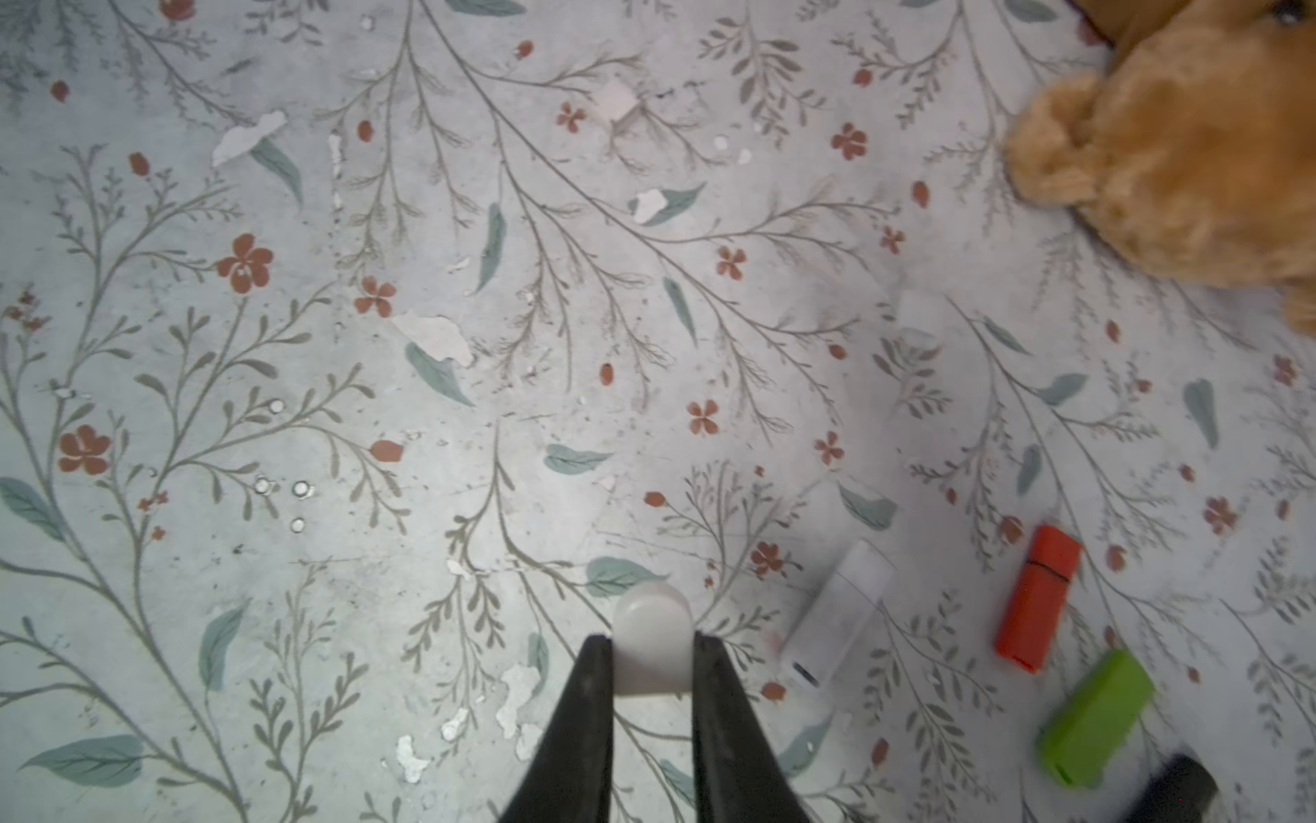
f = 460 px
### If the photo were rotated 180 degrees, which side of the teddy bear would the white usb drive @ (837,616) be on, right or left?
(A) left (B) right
B

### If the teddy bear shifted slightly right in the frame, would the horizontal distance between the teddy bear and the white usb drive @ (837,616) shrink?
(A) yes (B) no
B

